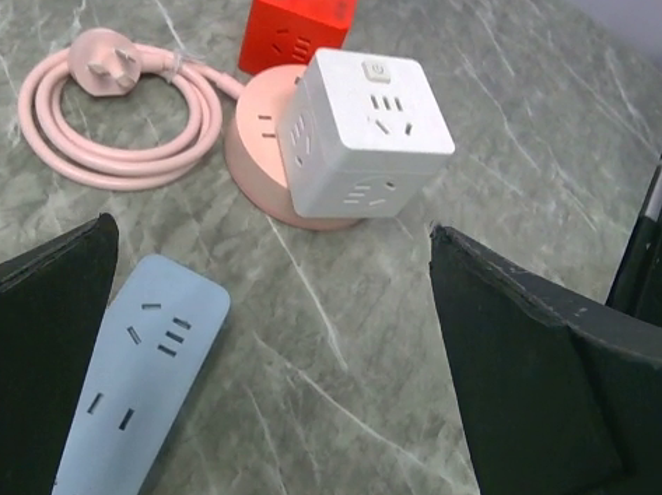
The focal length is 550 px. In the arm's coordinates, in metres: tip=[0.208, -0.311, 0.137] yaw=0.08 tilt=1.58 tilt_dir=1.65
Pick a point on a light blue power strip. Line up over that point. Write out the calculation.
Light blue power strip: pixel (163, 320)
Going straight down, the gripper lands at: (203, 357)
Error right in the image ≈ -0.018 m
Error up in the image ≈ 0.012 m
Image right, in the arm's axes = (cos(yaw), sin(yaw)) = (cos(0.08), sin(0.08)) = (0.997, 0.080)
Image up, in the arm's axes = (-sin(yaw), cos(yaw)) = (-0.080, 0.997)
Move = error right × image right + error up × image up = -0.018 × (0.997, 0.080) + 0.012 × (-0.080, 0.997) = (-0.019, 0.011) m
Target = tip + move = (0.208, -0.311) + (-0.019, 0.011) = (0.189, -0.300) m
Length of the move = √((-0.019)² + 0.011²) = 0.022 m
Lined up already (within 0.02 m)? 0.022 ≥ 0.02, so no
